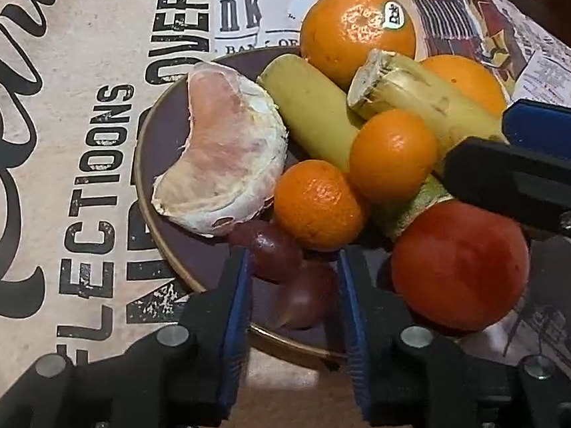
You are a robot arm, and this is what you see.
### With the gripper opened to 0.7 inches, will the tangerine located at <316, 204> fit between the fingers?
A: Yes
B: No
B

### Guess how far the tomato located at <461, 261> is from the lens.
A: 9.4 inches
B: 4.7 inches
B

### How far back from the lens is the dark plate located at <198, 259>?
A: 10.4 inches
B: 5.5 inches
B

